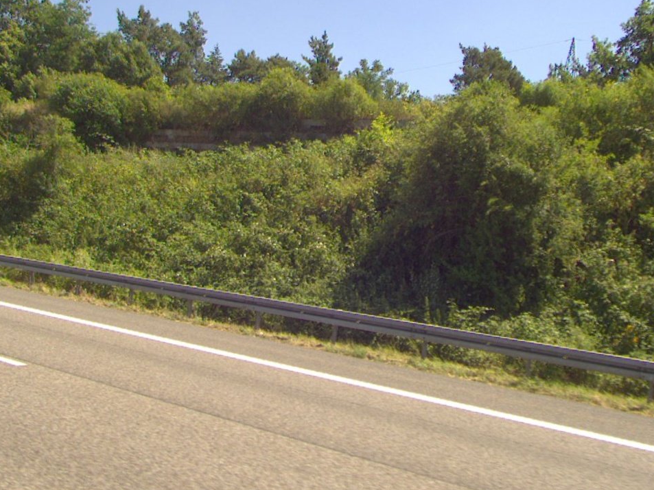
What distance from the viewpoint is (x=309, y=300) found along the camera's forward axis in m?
16.7

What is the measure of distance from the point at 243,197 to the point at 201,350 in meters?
13.3

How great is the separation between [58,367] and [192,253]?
40.4 feet

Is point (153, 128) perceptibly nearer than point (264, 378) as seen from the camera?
No

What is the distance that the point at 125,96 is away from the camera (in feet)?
107

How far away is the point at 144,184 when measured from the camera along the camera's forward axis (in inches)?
992

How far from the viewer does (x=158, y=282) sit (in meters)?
19.6

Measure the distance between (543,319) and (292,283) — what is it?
21.0ft

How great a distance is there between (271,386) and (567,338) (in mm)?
8304

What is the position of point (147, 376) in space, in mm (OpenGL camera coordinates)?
(-2158, -1514, -7967)

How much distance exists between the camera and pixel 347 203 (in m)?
20.1

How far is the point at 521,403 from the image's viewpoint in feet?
32.8

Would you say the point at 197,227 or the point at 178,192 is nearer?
the point at 197,227

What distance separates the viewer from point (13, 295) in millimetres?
15896

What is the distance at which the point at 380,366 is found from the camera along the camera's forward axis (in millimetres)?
12009

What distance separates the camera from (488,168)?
16651 millimetres

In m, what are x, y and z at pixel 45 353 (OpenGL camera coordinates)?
(-3.67, -1.36, -8.63)

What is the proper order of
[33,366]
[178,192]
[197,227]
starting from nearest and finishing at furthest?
[33,366] → [197,227] → [178,192]

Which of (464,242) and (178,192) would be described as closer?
(464,242)

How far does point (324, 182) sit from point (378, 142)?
3.25 metres

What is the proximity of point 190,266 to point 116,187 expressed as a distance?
8.56 meters

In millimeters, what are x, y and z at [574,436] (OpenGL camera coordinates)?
(2880, -2166, -7997)

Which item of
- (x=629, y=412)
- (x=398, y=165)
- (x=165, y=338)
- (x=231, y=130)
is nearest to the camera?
(x=629, y=412)
